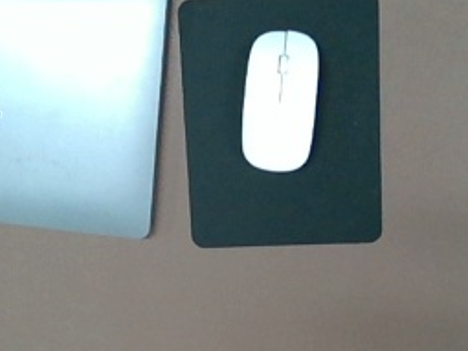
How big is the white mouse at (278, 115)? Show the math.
True size: about 11.3 cm
Opposite edges: (274, 172), (285, 32)
Size in the image = sqrt((285 - 274)^2 + (172 - 32)^2) = 140 px
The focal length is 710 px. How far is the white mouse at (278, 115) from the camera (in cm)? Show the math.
Distance = focal length * true size / size in the image = 710 * 11.3 / 140 = 57.3 cm
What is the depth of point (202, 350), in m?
0.642
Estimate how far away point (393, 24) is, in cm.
57.9
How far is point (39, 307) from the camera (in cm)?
64.2
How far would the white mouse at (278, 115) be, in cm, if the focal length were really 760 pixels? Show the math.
Distance = focal length * true size / size in the image = 760 * 11.3 / 140 = 61.3 cm
